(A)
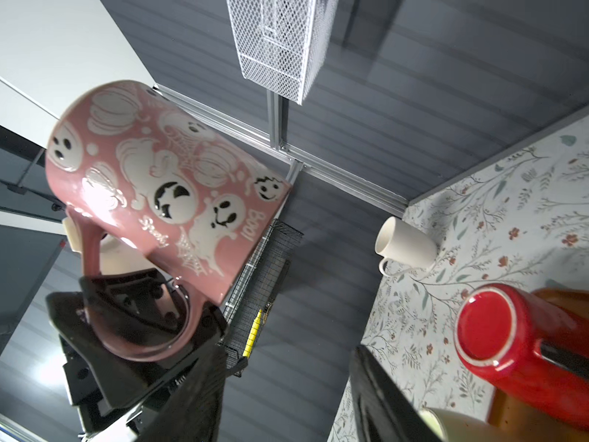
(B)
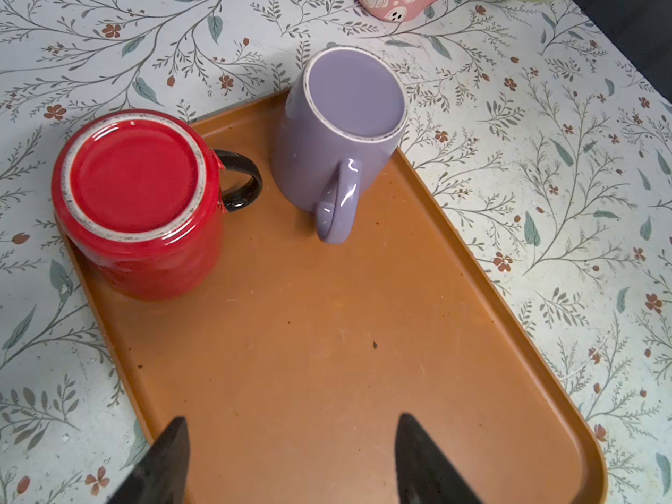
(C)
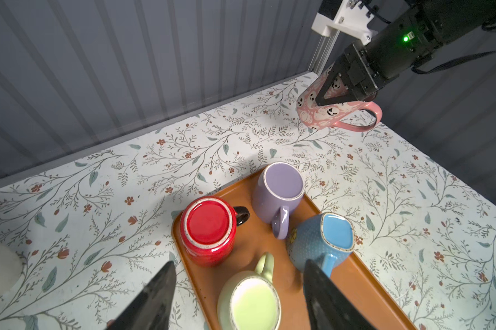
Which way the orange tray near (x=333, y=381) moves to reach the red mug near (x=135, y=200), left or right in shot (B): left.
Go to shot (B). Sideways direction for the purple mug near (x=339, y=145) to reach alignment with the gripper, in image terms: left.
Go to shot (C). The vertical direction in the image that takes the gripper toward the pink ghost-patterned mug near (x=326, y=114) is up.
